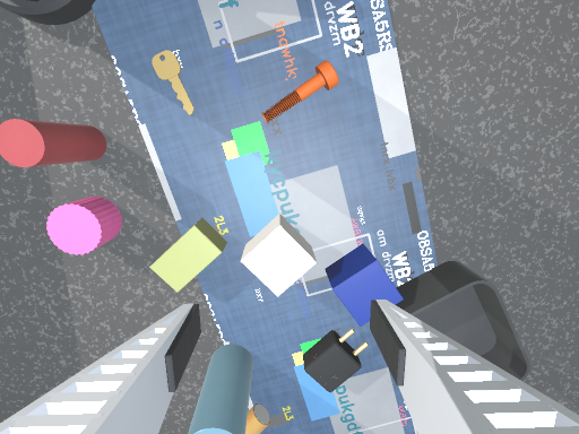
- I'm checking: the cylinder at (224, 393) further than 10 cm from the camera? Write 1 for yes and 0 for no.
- 1
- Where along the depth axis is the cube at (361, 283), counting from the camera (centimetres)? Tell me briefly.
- The distance from the camera to the cube at (361, 283) is 23.7 cm.
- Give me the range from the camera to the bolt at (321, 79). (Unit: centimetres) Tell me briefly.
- The bolt at (321, 79) lies at roughly 22.7 cm from the camera.
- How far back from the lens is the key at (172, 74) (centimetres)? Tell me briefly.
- The key at (172, 74) has a depth from the camera of 23.3 cm.
